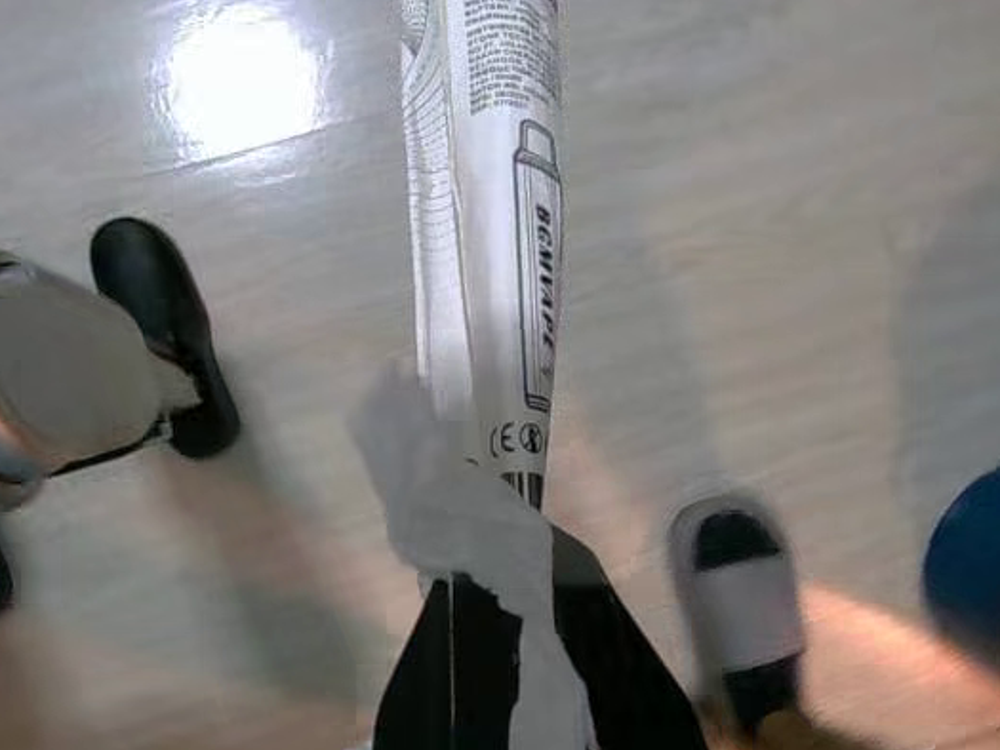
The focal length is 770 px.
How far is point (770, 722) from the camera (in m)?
0.584
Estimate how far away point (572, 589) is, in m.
0.080
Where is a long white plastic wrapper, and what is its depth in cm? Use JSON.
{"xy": [486, 206], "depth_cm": 13.3}
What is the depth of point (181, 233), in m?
0.590
